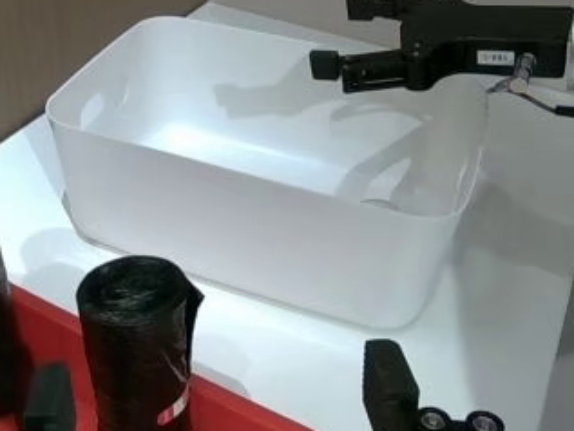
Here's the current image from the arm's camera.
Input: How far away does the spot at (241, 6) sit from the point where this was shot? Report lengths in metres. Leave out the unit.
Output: 0.899
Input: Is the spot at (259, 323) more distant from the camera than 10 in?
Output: yes
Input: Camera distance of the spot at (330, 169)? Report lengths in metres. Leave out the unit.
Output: 0.656
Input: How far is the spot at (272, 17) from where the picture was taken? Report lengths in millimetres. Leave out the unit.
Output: 892
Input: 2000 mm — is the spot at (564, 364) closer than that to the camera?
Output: yes
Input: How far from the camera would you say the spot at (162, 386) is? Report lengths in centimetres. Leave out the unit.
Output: 32.6
